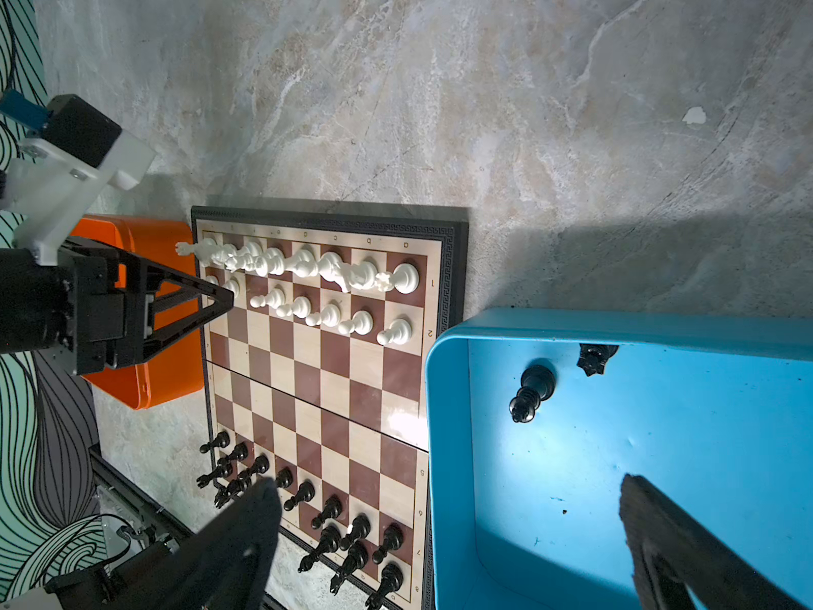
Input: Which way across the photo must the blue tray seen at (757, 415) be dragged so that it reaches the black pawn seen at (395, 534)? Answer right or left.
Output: left
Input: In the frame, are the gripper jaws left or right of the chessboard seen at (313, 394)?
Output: right
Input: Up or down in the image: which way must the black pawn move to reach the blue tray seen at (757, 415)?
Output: up
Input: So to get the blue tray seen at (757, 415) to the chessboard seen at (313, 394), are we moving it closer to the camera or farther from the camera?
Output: farther
